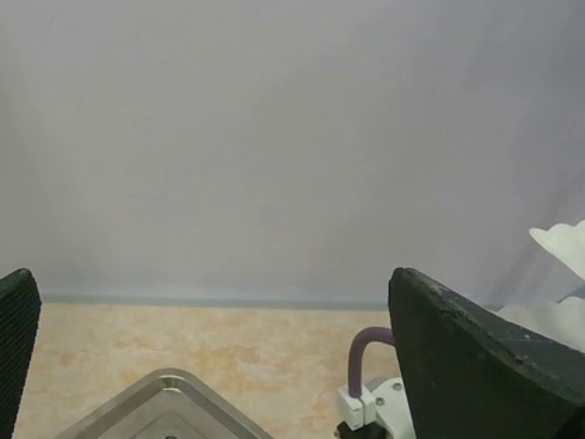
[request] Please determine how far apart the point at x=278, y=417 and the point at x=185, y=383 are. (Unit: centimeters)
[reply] approx 10.2cm
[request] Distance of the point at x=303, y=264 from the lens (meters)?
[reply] Roughly 0.797m.
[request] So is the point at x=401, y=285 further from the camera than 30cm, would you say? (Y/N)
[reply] N
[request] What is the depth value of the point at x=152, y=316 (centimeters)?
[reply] It's roughly 71.9cm from the lens.
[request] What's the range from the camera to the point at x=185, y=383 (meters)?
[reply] Around 0.631m.
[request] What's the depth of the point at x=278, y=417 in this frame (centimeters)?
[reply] 63.6cm or so.
